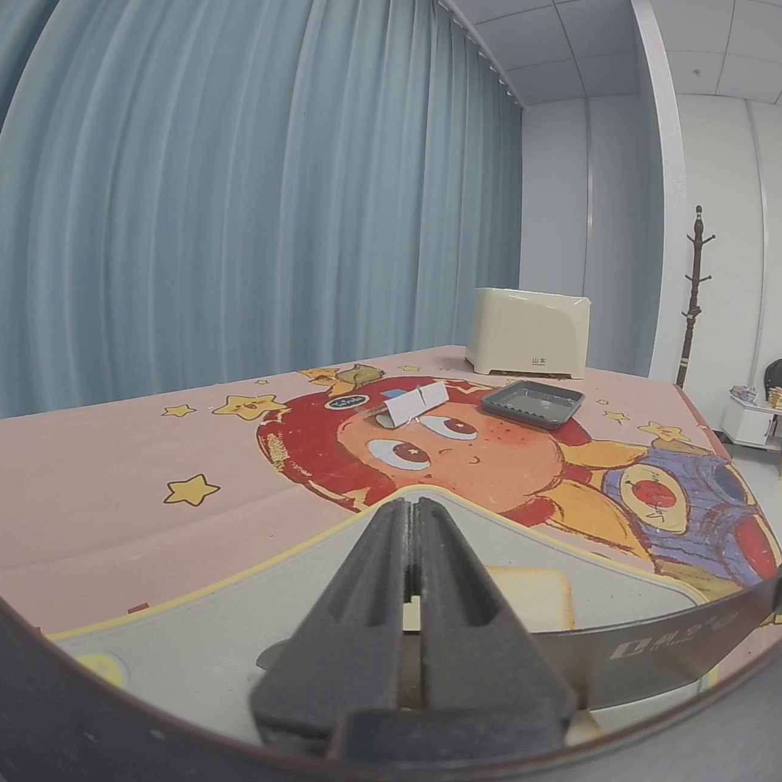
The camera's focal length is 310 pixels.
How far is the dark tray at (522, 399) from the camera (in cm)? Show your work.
Physical size ≈ 10.7 cm
Edges: (494, 392), (573, 413)
Size in pixels = √((573 − 494)² + (413 − 392)²) = 82 px
Distance from the camera = focal length × physical size / size in pixels = 310 × 10.7 / 82 = 40.5 cm
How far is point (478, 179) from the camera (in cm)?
193.0
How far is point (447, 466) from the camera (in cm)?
24.5
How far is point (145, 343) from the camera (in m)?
0.676
